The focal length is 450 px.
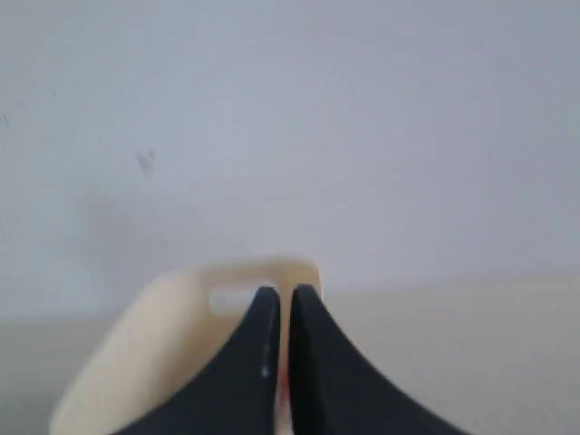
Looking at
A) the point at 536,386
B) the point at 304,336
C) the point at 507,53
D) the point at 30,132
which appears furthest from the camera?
the point at 30,132

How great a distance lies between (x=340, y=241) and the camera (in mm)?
562

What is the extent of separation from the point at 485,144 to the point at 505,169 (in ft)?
0.13

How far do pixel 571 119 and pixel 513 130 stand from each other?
0.196ft

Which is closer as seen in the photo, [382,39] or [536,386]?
[536,386]

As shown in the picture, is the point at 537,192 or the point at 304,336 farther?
the point at 537,192

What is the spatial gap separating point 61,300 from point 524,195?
612mm

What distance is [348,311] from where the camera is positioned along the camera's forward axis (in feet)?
1.85

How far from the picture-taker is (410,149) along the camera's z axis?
51.2cm

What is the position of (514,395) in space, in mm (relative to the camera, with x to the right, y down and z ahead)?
(201, 176, 403)

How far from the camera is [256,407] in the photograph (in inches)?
2.61

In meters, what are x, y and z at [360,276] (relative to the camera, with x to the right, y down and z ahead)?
(0.092, 0.101, 0.578)

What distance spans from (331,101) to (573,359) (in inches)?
13.84

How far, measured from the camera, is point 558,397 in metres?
0.39

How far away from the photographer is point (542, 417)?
1.234ft

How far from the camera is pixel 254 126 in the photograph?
1.681 feet

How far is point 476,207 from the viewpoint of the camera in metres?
0.53
